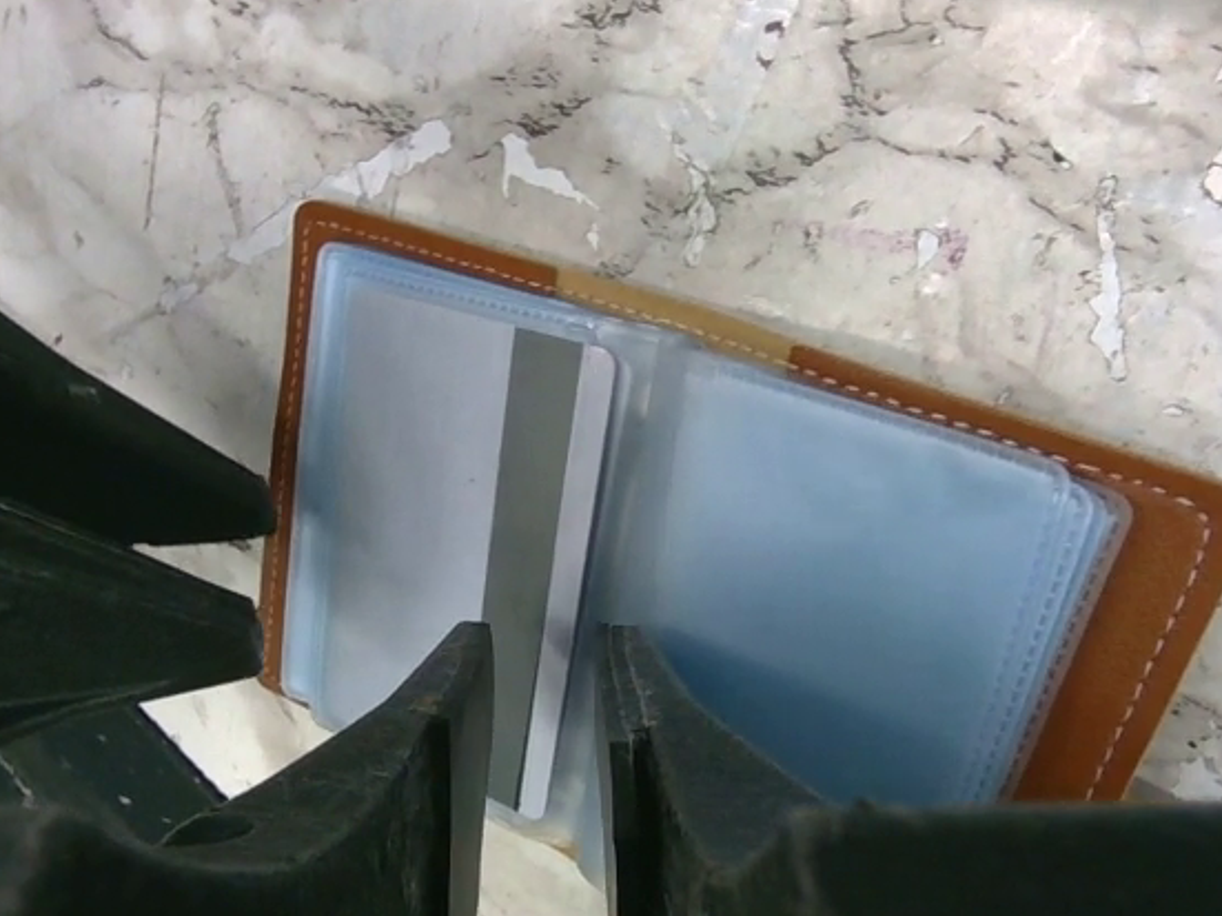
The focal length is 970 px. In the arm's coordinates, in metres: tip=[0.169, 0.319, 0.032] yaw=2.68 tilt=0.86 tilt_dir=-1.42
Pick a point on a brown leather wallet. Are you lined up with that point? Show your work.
Brown leather wallet: pixel (1194, 522)
Spot straight below the gripper: (581, 625)
Error right in the image: about 0.082 m
Error up in the image: about 0.025 m
Image right, in the arm's axes = (cos(yaw), sin(yaw)) = (cos(2.68), sin(2.68)) = (-0.895, 0.445)
Image up, in the arm's axes = (-sin(yaw), cos(yaw)) = (-0.445, -0.895)
Move = error right * image right + error up * image up = 0.082 * (-0.895, 0.445) + 0.025 * (-0.445, -0.895) = (-0.085, 0.014) m
New position = tip + move = (0.169, 0.319) + (-0.085, 0.014) = (0.084, 0.333) m
Length of the move = sqrt((-0.085)^2 + 0.014^2) = 0.086 m
Lined up (within 0.02 m)? 0.086 >= 0.02, so no
